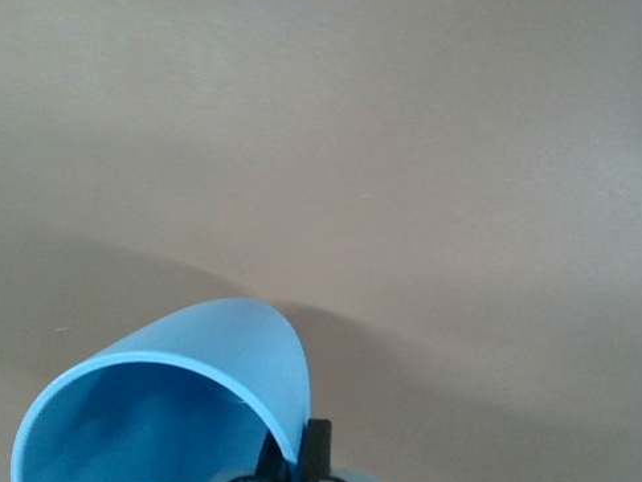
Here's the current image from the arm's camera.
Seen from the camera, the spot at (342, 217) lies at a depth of 10.3 in.
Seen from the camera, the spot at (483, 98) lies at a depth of 9.7 in.
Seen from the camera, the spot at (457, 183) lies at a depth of 9.9 in.
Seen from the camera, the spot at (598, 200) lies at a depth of 9.7 in.
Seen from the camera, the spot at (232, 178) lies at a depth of 10.4 in.
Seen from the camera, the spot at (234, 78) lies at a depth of 10.1 in.
